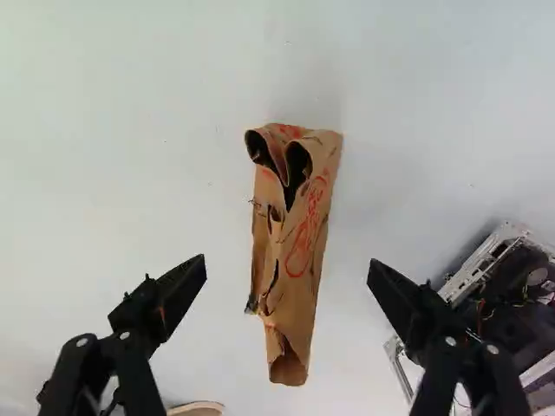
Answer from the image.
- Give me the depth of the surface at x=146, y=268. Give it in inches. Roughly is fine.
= 27
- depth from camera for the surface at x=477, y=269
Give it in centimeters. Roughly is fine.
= 55
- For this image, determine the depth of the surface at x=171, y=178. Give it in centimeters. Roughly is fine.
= 54
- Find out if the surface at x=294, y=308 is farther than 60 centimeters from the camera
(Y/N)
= N
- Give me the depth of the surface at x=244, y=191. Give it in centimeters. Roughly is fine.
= 56
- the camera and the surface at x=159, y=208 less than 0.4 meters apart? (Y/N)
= N
